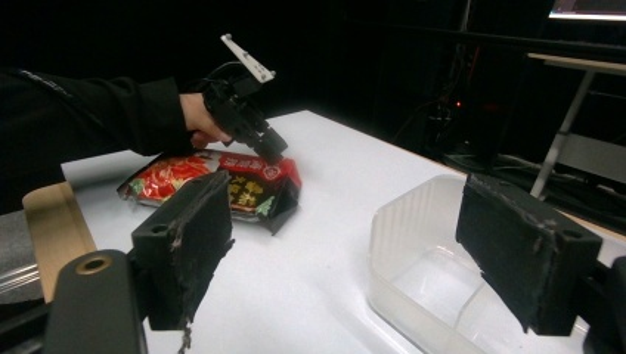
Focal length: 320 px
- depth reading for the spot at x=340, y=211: 42.6cm.
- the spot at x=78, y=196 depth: 42.7cm.
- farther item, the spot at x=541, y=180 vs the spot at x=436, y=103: The spot at x=436, y=103.
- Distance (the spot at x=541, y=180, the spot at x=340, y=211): 158.0cm.
